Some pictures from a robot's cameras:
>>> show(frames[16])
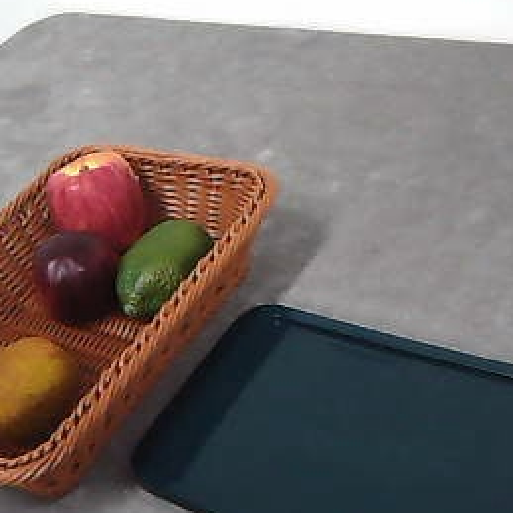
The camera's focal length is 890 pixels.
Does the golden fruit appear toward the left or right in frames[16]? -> left
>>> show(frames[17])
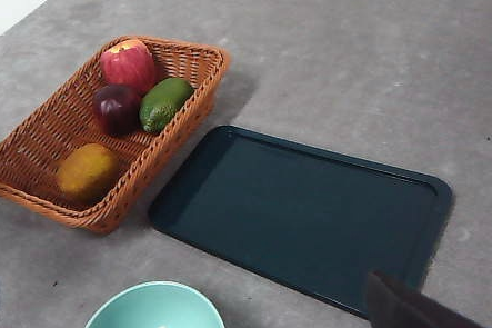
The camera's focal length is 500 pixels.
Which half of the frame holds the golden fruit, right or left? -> left
